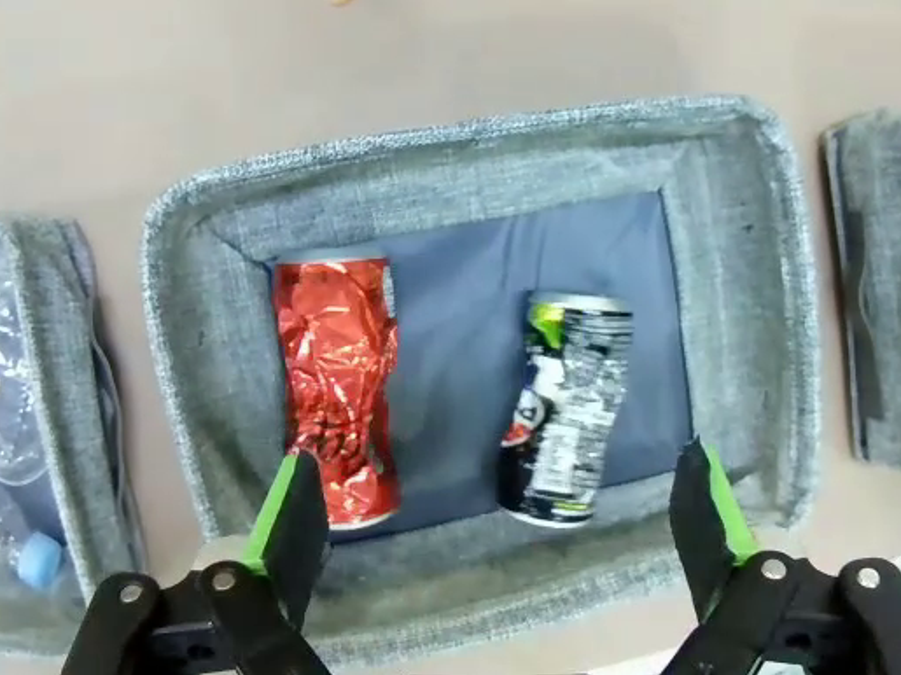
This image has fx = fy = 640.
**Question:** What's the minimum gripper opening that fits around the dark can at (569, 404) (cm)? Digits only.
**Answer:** 4.7

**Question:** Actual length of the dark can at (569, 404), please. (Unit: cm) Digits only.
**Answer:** 11.0

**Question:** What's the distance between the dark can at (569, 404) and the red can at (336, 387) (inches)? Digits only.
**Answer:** 4.2

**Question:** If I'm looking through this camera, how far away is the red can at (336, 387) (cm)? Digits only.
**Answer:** 27.6

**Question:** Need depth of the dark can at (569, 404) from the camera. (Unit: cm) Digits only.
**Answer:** 29.0

